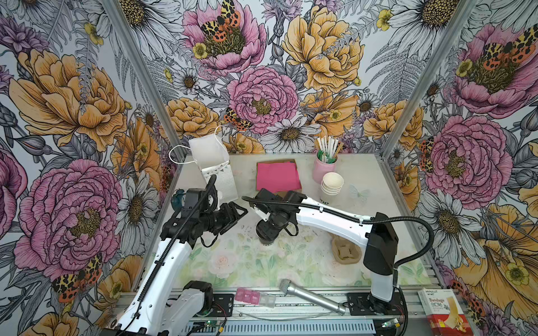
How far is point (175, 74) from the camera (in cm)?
91.4
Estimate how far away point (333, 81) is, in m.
0.952
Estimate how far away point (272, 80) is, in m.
0.943
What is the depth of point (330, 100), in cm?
101.9
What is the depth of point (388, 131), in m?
1.162
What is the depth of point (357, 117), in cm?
109.0
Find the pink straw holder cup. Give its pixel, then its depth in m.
(323, 165), 0.995 m
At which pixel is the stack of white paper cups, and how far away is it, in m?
(331, 183), 0.950 m
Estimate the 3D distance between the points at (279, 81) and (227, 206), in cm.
60.9
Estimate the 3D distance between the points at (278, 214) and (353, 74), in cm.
72.3
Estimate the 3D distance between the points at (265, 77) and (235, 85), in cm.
14.1
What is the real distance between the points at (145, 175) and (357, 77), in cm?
101.8
